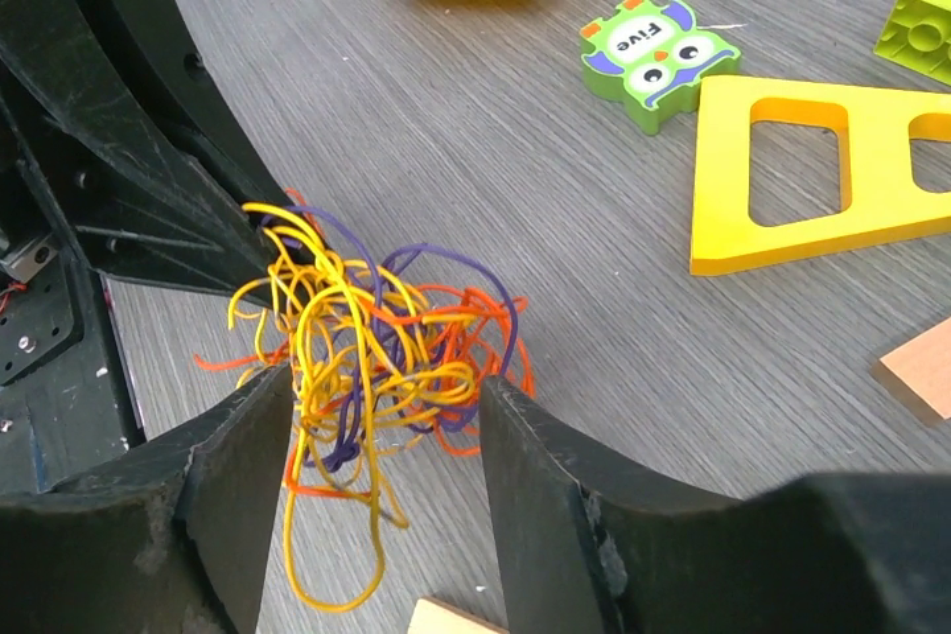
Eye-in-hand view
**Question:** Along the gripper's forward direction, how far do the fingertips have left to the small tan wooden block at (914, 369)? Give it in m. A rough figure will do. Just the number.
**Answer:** 0.03

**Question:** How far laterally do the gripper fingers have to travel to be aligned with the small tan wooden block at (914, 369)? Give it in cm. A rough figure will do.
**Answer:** right 18

